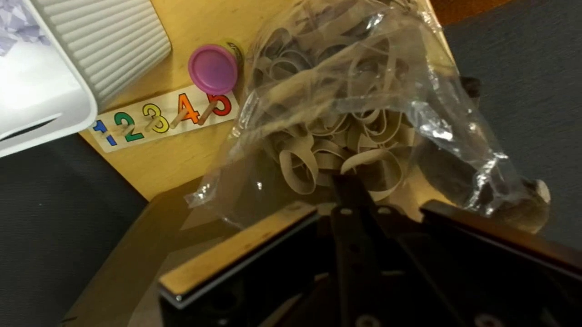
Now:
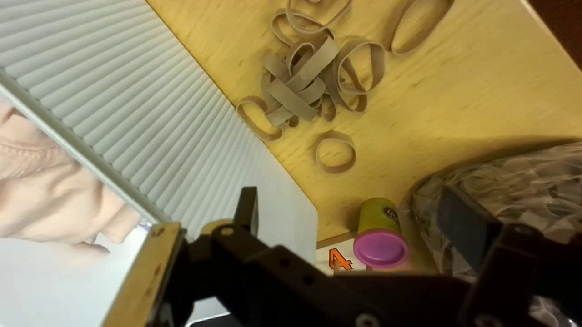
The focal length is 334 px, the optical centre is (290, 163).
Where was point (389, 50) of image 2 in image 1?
out of view
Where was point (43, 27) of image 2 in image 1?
out of view
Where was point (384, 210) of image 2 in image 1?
[230, 43]
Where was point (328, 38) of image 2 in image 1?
out of view
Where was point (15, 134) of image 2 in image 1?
out of view
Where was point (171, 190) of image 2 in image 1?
out of view
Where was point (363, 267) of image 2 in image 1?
[211, 122]
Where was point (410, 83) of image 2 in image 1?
out of view
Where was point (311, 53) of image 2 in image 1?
out of view
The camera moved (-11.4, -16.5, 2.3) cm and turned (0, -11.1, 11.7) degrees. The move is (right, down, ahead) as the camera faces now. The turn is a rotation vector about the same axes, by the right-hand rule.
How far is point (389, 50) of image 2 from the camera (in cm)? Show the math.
Same point in image 1: out of view, so can't triangulate
Depth ≈ 25.9 cm
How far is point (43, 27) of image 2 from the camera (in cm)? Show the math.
Same point in image 1: out of view, so can't triangulate
Depth ≈ 17.9 cm
